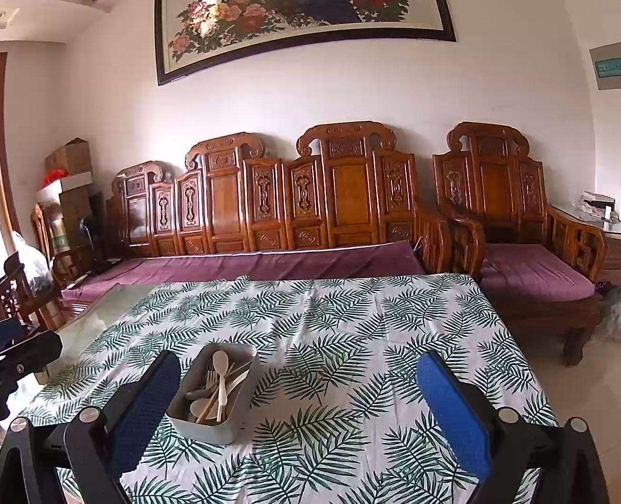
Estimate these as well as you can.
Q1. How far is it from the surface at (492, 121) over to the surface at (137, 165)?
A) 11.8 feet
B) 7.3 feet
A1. B)

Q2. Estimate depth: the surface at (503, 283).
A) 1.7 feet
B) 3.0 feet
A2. B)

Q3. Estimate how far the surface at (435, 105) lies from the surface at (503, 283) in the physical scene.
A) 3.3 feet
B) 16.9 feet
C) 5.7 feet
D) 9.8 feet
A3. A)

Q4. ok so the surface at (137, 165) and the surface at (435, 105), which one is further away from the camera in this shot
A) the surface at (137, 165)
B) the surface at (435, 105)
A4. A)

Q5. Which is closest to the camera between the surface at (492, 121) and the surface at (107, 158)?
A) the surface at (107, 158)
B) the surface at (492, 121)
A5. B)

